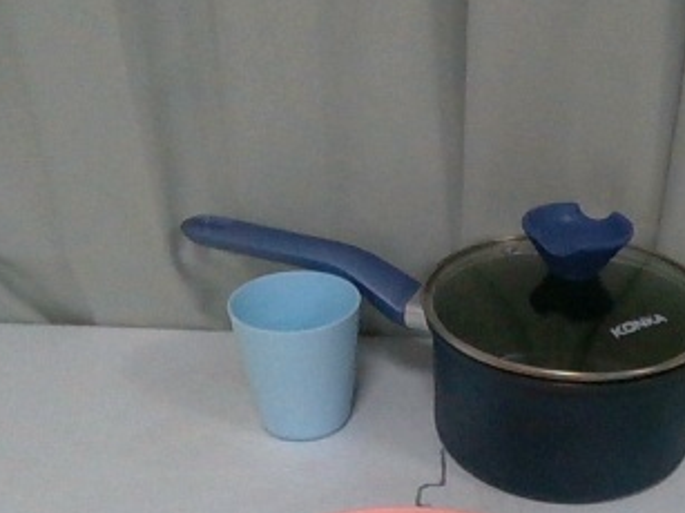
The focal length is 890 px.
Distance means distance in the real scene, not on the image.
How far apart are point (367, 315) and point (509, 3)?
0.23 meters

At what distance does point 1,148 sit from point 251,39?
192mm

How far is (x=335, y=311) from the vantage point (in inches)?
21.78

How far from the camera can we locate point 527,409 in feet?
1.49

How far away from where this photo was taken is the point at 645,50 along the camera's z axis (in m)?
0.51

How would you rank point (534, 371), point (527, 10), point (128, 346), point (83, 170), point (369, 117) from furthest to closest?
point (128, 346) → point (83, 170) → point (369, 117) → point (527, 10) → point (534, 371)

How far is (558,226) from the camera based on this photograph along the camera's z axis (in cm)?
48.5

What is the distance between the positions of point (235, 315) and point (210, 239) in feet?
0.27

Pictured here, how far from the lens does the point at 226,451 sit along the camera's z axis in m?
0.54

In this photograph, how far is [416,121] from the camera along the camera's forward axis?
1.810ft

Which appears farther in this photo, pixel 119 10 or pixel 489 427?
pixel 119 10

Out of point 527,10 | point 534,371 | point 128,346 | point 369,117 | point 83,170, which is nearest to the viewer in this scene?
point 534,371

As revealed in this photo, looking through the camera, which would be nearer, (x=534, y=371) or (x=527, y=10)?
(x=534, y=371)

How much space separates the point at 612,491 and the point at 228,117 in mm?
319

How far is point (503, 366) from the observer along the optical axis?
1.470 feet

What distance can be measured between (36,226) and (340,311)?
0.23 m

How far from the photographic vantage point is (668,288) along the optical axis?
0.50m

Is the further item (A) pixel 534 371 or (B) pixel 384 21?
(B) pixel 384 21

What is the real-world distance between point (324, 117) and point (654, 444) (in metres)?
0.27

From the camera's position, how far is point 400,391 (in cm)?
58.8

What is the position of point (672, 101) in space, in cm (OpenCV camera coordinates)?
(19.7, -9.3, 52.2)

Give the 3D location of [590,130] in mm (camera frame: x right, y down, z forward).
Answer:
(151, -77, 537)

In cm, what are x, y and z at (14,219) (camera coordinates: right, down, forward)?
(-21.9, -2.3, 64.3)
